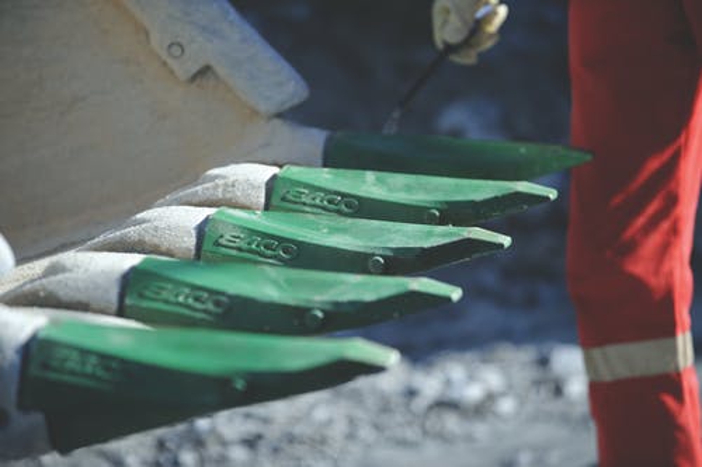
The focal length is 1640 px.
The camera is separated from the esco logo at <257, 246> by 2.22 meters.
